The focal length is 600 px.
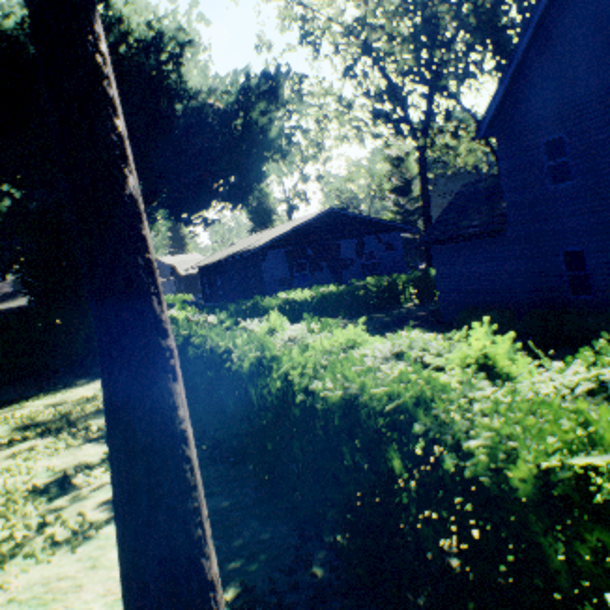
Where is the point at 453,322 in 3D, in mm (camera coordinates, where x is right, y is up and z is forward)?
(5586, -557, 23669)

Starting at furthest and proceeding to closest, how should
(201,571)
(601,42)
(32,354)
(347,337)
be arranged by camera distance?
(32,354), (601,42), (347,337), (201,571)

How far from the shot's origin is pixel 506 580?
3986 millimetres

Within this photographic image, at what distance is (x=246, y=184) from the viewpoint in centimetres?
4275

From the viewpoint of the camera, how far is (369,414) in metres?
5.80

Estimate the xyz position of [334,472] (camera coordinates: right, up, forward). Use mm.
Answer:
(253, -1610, 6097)

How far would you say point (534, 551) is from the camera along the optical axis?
3.65 meters

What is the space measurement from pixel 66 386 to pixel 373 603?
1964 cm

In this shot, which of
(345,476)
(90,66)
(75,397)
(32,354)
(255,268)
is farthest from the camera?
(255,268)

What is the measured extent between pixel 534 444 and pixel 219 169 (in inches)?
1630

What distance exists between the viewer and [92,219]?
14.5 ft

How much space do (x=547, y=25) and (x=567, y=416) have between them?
1805 centimetres

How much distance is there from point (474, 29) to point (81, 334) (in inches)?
1129

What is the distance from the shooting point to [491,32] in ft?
115

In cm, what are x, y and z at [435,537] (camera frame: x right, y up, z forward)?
(91, -166, 460)

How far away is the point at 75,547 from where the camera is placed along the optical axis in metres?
8.26

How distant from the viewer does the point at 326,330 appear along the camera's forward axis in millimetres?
8868

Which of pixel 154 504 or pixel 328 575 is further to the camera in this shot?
pixel 328 575

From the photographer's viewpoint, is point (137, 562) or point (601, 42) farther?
point (601, 42)

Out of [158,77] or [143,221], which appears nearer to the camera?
[143,221]

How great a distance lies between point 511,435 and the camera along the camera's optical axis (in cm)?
396

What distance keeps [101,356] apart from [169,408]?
664mm

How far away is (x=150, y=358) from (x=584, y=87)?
17.3 metres
